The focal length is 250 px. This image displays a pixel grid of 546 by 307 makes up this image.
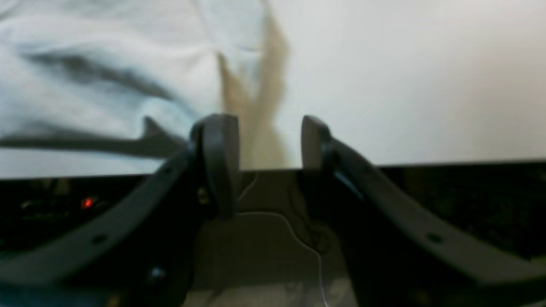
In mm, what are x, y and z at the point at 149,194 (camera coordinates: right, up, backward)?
(-35, -12, -71)

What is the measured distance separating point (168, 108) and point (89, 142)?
5.4 centimetres

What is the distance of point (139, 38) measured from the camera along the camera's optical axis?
0.520 feet

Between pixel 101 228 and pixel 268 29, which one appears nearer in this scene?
pixel 101 228

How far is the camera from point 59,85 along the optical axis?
152 millimetres

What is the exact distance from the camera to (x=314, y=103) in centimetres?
17.8

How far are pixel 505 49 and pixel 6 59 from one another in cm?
35.4

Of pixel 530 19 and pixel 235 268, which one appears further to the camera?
pixel 235 268

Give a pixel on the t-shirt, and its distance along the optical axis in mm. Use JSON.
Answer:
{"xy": [91, 57], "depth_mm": 152}

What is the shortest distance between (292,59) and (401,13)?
9.0 centimetres

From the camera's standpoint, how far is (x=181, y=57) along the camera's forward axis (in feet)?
0.524

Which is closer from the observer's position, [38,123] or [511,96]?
[38,123]

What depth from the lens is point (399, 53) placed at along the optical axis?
7.33 inches

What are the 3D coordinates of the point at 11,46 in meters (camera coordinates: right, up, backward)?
(-0.160, 0.066, -0.147)

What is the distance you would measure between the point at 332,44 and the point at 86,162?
0.600ft

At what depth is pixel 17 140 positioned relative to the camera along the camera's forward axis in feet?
0.492

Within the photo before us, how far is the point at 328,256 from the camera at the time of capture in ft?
2.980

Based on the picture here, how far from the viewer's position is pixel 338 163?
0.280 ft
